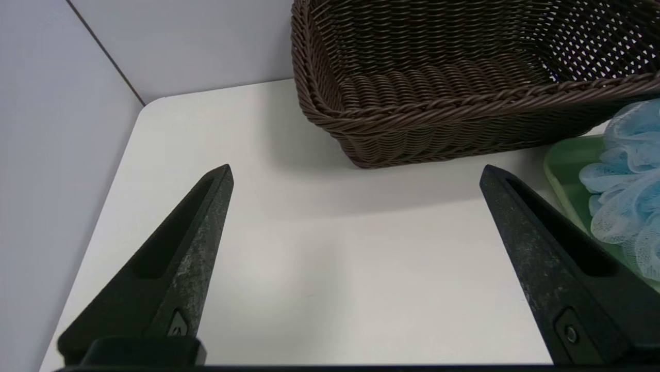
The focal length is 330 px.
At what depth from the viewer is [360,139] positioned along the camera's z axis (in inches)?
10.03

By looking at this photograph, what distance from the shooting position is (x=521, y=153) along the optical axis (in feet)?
1.027

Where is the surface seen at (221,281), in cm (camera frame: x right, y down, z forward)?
(-8.8, 8.2, 27.8)

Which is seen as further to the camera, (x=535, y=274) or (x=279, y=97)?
(x=279, y=97)

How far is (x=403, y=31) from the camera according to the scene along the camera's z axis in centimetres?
36.2

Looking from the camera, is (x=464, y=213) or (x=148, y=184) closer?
(x=464, y=213)

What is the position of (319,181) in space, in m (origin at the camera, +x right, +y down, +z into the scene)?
(-0.007, -0.002, 0.325)

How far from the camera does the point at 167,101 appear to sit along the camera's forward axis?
42.7cm

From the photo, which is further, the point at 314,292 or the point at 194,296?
the point at 314,292

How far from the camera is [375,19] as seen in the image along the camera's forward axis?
352mm

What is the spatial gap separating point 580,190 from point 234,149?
328mm

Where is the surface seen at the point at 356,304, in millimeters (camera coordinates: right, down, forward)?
(23, 92, 254)

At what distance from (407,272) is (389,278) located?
0.051ft

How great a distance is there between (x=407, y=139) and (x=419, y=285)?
4.56 inches

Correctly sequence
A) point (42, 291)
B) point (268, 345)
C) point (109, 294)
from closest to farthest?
point (109, 294)
point (268, 345)
point (42, 291)

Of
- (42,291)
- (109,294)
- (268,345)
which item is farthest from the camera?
(42,291)

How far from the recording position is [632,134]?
22.4 cm

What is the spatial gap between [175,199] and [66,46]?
18.6 centimetres

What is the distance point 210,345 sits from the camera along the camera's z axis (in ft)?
0.820

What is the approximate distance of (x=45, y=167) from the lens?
0.287 metres

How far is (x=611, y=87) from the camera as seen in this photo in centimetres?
21.8

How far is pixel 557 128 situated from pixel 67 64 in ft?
1.510

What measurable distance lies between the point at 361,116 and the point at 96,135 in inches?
11.59
